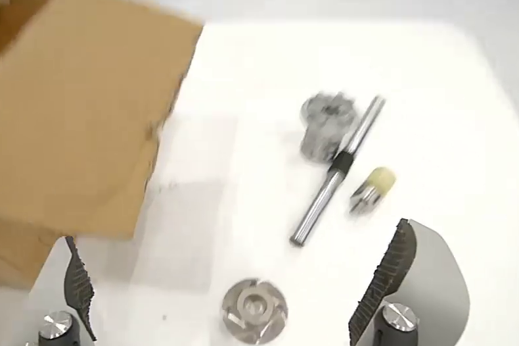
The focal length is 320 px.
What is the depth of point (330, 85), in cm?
40.4
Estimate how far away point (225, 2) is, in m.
1.73
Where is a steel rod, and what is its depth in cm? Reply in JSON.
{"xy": [336, 172], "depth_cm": 31.9}
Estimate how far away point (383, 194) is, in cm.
30.1
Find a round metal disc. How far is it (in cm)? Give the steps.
Location: (255, 311)
Edge pixels: (221, 311), (287, 311)
Apparent size = 287 - 221 = 66 px
Actual size ~ 5.7 cm
Distance from the camera = focal length * actual size / apparent size = 320 * 5.7 / 66 = 27.6 cm
